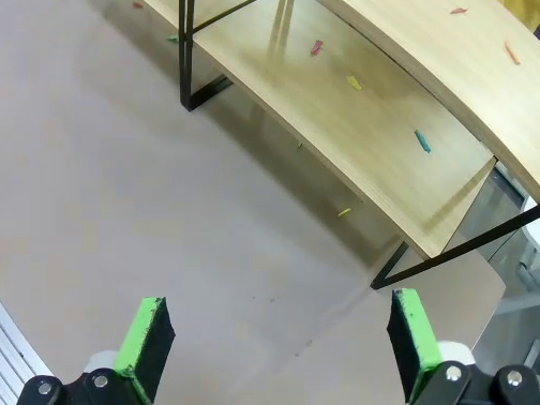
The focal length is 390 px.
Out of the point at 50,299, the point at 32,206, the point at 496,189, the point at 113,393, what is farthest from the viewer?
the point at 496,189

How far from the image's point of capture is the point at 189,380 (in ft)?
1.50

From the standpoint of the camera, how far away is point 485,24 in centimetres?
29.9

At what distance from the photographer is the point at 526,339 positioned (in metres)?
1.44

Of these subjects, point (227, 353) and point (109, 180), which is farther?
point (109, 180)

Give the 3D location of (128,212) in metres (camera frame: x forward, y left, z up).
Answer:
(0.523, 0.200, -0.015)

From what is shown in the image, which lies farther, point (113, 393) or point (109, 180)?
point (109, 180)

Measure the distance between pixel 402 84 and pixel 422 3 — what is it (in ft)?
0.67

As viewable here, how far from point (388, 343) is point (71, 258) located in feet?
1.52

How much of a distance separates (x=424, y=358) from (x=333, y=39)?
1.580 feet

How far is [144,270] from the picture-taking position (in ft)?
1.64

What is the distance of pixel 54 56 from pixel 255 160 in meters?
0.42

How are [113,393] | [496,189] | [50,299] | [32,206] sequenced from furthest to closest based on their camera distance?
[496,189]
[32,206]
[50,299]
[113,393]

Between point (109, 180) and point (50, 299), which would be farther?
point (109, 180)

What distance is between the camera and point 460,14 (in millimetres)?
294

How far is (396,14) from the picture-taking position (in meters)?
0.27

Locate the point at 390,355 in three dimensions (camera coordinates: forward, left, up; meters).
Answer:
(0.515, -0.174, -0.221)

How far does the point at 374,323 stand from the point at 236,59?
0.41m

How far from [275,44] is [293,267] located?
0.991 ft

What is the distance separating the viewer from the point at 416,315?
0.363ft

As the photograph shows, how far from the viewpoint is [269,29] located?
18.88 inches

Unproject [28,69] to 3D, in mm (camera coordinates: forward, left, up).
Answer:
(573, 433, 236)

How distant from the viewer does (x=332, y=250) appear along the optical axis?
55.7 centimetres
